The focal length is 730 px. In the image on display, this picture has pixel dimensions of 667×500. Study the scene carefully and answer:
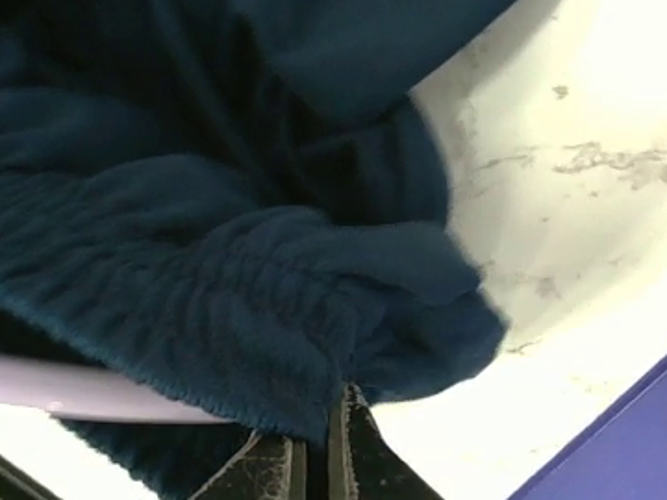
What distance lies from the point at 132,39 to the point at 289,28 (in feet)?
0.234

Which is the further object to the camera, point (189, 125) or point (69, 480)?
point (69, 480)

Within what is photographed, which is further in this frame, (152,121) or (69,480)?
(69,480)

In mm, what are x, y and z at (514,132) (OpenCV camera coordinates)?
(72, -47, 293)

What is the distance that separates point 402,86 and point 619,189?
9.4 cm

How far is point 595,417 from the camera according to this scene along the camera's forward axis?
301 mm

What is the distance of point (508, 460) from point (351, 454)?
0.773 feet

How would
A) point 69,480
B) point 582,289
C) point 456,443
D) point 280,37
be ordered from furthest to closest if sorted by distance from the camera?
1. point 69,480
2. point 456,443
3. point 582,289
4. point 280,37

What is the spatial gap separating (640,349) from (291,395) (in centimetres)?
21.2

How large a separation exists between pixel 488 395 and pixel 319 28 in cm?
16.7

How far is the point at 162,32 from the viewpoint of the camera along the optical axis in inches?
11.20

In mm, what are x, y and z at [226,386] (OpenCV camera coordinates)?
(-18, 24, 124)

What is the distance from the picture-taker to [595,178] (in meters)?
0.287

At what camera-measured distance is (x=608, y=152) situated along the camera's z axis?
0.284 metres

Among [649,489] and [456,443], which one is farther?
[456,443]

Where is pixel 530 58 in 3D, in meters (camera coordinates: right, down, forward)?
(0.077, -0.074, 0.287)

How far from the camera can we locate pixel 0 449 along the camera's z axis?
40.3 centimetres

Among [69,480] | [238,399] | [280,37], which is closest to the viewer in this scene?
[238,399]

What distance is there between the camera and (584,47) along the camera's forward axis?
0.281m

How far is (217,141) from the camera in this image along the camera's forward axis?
28.8 centimetres

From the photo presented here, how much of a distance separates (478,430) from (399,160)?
126mm

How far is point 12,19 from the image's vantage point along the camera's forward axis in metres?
0.314

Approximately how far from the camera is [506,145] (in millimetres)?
295
